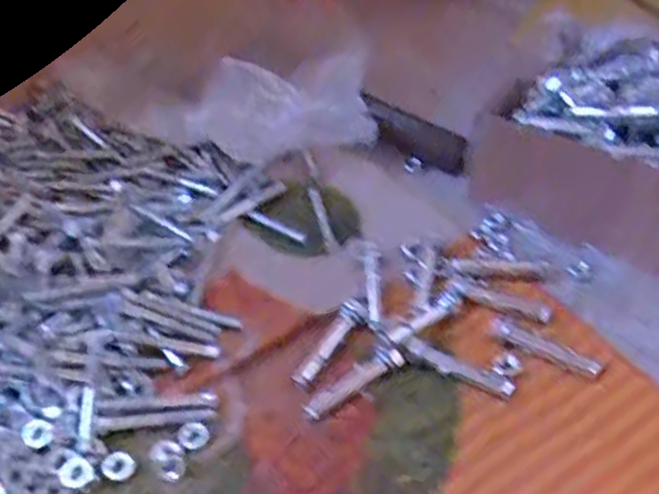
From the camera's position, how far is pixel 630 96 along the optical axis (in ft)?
1.263

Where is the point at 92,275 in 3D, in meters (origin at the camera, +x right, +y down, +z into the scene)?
(-0.133, 0.016, 0.376)

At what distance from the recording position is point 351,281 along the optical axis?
389 millimetres

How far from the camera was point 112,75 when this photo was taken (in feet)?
1.730

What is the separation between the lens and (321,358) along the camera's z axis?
0.353 meters

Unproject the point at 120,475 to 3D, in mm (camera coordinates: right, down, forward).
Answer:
(-99, 109, 318)

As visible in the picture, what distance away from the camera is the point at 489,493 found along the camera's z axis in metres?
0.309

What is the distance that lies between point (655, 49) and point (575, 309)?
17.7 cm

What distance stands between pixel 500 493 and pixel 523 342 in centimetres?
8.0

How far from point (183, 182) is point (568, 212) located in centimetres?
24.3

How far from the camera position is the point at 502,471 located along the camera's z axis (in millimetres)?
317

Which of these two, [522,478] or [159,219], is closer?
[522,478]

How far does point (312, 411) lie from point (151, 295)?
0.114 metres

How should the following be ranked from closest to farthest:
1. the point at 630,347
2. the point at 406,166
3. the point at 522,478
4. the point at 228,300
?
1. the point at 522,478
2. the point at 630,347
3. the point at 228,300
4. the point at 406,166

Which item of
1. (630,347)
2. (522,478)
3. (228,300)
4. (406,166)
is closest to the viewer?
(522,478)

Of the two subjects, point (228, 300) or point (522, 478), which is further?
point (228, 300)

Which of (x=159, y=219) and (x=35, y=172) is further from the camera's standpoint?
(x=35, y=172)

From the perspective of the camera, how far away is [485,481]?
313 millimetres

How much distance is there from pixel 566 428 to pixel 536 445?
18 mm

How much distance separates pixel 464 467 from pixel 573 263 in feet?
0.472

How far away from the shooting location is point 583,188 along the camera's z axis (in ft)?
1.249

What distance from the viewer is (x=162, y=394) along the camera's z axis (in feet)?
1.124

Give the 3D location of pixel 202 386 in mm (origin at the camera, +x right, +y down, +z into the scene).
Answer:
(-65, 72, 346)
